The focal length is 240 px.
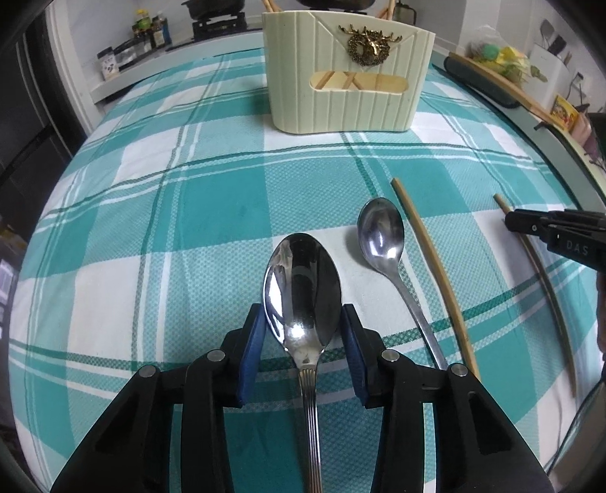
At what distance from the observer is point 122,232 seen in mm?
156

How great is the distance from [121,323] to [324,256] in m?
0.139

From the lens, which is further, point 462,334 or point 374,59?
point 374,59

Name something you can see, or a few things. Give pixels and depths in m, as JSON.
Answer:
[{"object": "cream utensil holder", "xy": [347, 79], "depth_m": 0.169}, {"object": "large steel spoon", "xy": [301, 287], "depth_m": 0.109}, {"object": "smaller spoon", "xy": [382, 234], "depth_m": 0.128}]

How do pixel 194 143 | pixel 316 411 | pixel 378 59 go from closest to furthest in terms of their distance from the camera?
pixel 316 411 < pixel 378 59 < pixel 194 143

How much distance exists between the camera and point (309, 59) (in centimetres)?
14.9

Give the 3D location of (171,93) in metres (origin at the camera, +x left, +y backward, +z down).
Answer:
(0.241, -0.319, -0.284)

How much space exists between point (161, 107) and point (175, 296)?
1.114 feet

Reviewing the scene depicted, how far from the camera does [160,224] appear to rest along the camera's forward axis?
0.159 metres

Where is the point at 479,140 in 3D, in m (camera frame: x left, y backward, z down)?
(-0.250, -0.240, -0.151)

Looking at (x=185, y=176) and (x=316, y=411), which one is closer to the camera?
(x=316, y=411)

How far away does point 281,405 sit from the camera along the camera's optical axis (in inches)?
3.91

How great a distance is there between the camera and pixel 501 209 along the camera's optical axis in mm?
172

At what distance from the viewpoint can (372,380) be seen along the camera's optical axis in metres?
0.067

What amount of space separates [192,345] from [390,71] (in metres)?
0.262

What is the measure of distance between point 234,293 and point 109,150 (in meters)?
0.305

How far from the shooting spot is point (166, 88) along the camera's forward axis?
0.344 metres

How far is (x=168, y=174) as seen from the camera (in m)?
0.189
